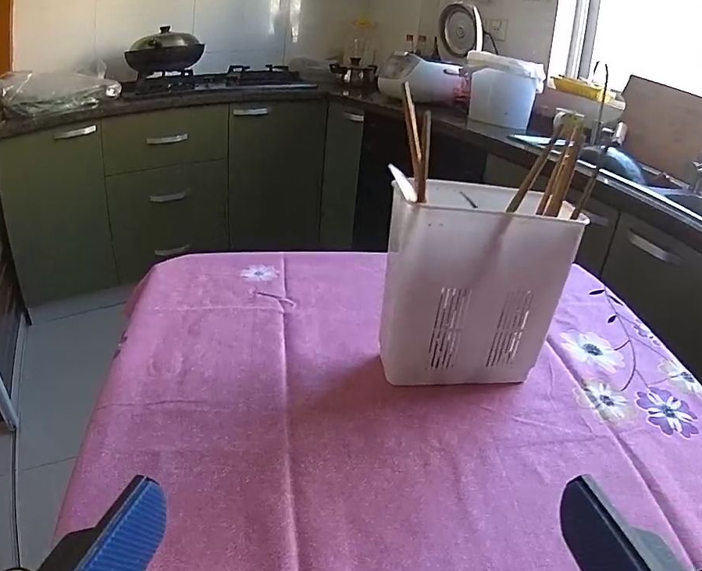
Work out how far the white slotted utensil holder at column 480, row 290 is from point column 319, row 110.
165.1 cm
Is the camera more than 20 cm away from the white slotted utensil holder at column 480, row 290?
yep
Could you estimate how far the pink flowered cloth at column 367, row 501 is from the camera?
28.3 cm
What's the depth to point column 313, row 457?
31.3 cm
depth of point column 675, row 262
74.1 cm
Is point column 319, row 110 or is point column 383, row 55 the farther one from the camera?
point column 383, row 55
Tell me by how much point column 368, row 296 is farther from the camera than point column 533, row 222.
19.7 cm
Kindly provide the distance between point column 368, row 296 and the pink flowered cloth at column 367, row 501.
26.5 cm
